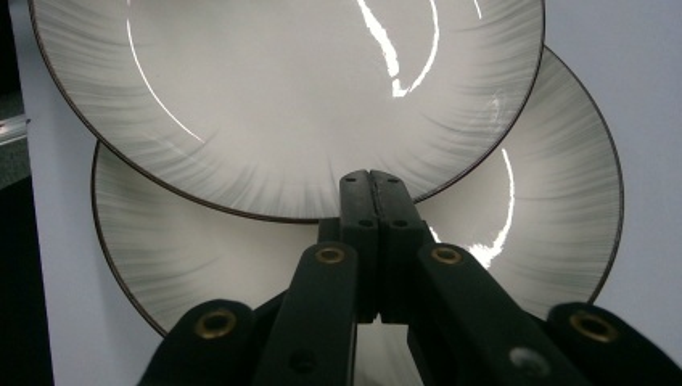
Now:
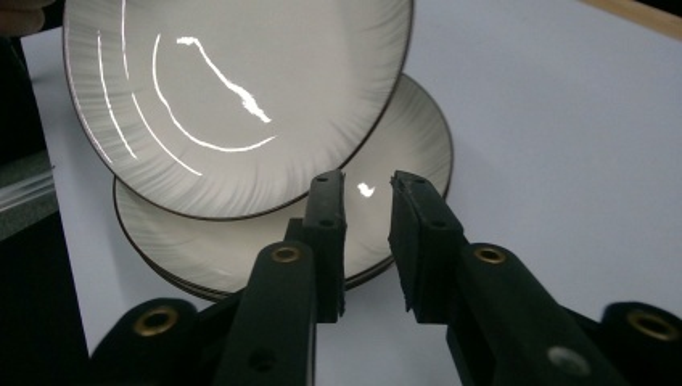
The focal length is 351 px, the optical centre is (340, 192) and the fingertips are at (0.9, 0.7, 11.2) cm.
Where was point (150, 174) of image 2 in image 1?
[167, 157]
